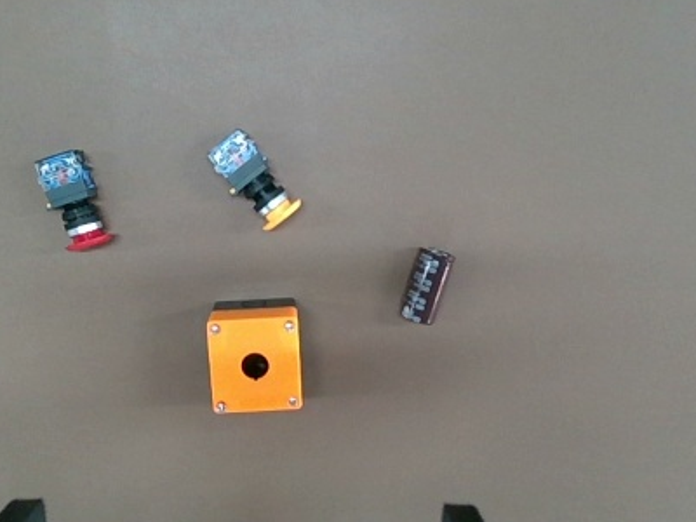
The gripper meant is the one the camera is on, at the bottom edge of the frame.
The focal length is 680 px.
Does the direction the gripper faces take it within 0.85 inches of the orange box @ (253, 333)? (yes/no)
No.
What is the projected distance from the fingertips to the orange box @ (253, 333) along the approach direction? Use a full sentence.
Along the gripper's pointing direction, the orange box @ (253, 333) lies ahead of the fingertips by 366 millimeters.
